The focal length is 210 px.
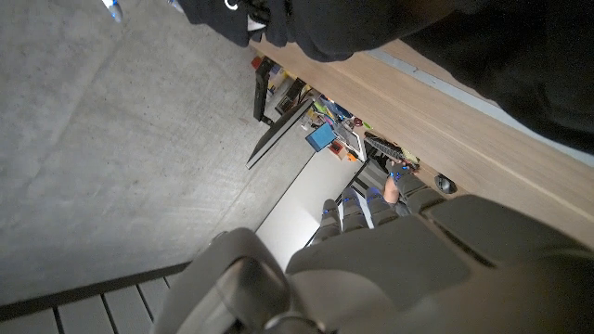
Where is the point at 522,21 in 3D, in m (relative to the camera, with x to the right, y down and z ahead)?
(0.142, -0.090, 0.130)

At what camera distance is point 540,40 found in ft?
0.384

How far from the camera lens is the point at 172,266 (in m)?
1.768

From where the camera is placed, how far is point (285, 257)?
7.882ft

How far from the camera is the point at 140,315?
4.324ft

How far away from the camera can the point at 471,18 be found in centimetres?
14.8

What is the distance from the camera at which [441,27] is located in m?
0.162

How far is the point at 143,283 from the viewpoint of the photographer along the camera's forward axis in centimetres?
149.2

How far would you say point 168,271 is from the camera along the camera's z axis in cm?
171.1

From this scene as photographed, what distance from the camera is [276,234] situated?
8.226 feet

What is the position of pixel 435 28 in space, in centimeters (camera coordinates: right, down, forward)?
(11.0, -11.0, 16.4)
